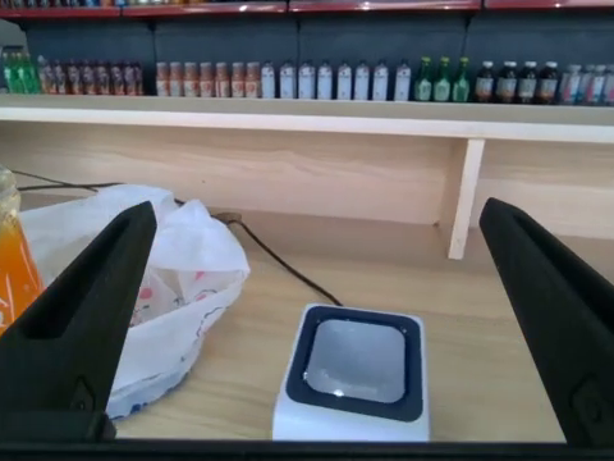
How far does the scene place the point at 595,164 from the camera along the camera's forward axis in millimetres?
541

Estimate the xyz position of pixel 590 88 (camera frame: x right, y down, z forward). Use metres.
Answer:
(1.088, -0.544, 1.669)

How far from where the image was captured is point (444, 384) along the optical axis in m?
0.356

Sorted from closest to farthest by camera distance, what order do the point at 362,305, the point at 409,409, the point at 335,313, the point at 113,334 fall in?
the point at 113,334
the point at 409,409
the point at 335,313
the point at 362,305

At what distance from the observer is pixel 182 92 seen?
200.7cm

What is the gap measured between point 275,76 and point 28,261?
1878mm

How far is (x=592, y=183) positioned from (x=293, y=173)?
39.5 cm

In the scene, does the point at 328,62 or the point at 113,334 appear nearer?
the point at 113,334

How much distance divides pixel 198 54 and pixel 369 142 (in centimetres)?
177.3

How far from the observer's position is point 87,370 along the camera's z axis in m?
0.078

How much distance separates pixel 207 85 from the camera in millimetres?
1975

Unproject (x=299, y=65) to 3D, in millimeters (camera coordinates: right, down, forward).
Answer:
(-33, -792, 2050)

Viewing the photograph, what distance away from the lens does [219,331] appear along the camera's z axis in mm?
413

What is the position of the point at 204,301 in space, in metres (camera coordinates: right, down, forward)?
(-0.088, 0.061, 0.362)

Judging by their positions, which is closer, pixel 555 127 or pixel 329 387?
pixel 329 387

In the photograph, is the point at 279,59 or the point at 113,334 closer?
the point at 113,334

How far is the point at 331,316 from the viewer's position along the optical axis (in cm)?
32.9

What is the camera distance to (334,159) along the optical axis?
618 millimetres

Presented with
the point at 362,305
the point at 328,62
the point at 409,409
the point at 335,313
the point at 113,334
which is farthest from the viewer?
the point at 328,62

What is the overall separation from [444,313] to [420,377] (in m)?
0.180

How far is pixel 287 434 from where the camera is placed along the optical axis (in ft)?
0.849

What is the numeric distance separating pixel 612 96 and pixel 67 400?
2056 mm

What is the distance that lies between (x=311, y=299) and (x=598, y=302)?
0.389m
